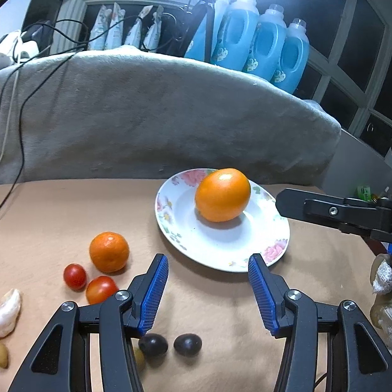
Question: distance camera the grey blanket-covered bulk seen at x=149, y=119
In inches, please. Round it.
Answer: around 9 inches

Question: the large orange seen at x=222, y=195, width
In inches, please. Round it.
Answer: around 3 inches

